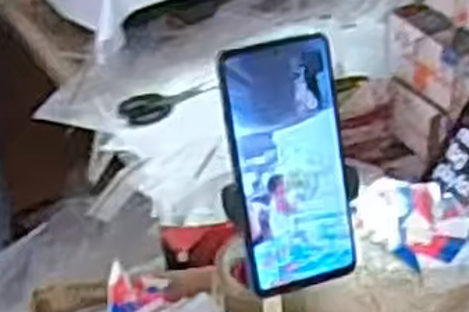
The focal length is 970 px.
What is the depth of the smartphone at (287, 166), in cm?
63.0
